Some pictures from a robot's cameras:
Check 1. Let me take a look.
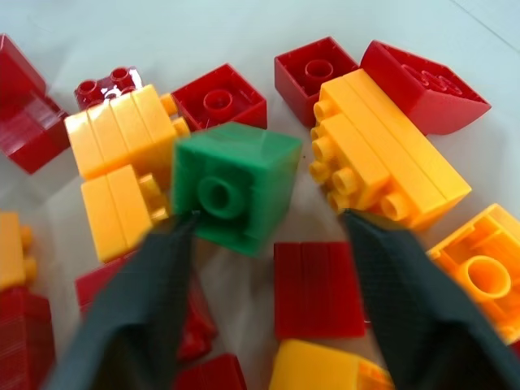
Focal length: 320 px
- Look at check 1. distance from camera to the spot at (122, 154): 4.5 inches
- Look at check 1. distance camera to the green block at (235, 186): 3.7 inches
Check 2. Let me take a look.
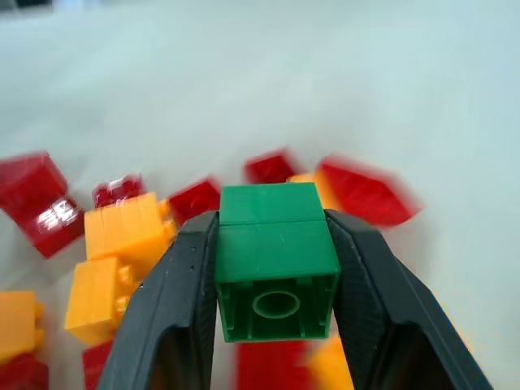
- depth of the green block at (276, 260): 3.1 inches
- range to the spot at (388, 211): 6.6 inches
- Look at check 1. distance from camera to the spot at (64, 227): 5.2 inches
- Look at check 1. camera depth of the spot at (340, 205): 4.7 inches
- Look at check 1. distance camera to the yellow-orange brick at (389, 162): 4.2 inches
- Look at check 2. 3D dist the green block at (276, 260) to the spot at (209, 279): 0.7 inches
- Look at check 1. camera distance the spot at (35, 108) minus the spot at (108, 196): 1.5 inches
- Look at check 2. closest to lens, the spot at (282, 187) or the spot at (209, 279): The spot at (209, 279)
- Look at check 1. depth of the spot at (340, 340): 4.0 inches
